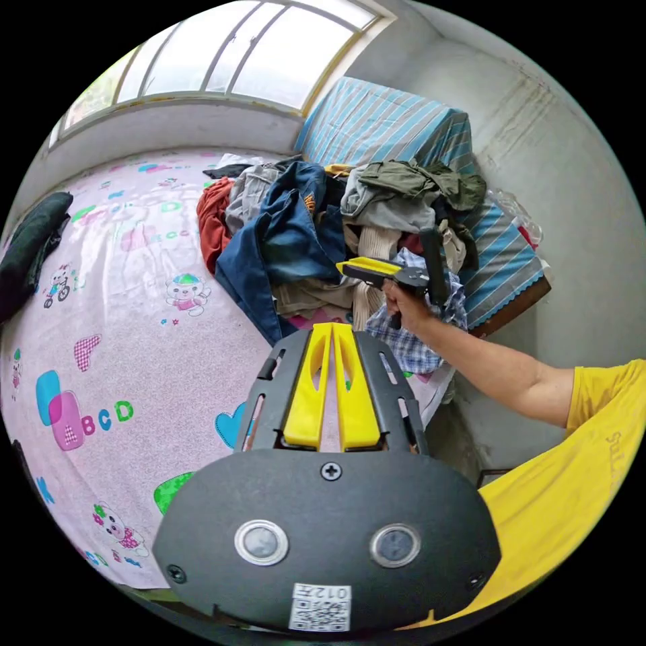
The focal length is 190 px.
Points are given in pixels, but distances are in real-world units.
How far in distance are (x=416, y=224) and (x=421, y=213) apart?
2.74 inches

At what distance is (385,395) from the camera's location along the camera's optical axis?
3.02 inches

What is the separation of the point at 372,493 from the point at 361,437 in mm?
23

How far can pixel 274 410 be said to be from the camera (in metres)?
0.070

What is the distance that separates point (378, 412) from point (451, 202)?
2.726ft

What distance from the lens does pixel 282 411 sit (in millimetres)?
70

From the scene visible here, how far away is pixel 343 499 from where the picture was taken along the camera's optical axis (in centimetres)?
3.9

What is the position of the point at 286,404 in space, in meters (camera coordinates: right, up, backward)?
(-0.015, -0.031, -0.073)

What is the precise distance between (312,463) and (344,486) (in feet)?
0.039

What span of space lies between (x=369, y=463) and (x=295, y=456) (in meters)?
0.023

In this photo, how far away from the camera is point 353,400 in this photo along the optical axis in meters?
0.076

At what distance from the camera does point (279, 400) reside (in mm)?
74

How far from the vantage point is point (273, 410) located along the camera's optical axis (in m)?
0.070

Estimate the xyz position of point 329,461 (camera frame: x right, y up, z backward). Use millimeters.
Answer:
(1, -40, -49)

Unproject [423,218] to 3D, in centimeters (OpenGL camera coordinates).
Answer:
(30.9, 34.5, -48.7)

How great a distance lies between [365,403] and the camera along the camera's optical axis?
2.93 inches

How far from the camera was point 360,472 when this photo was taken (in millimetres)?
46
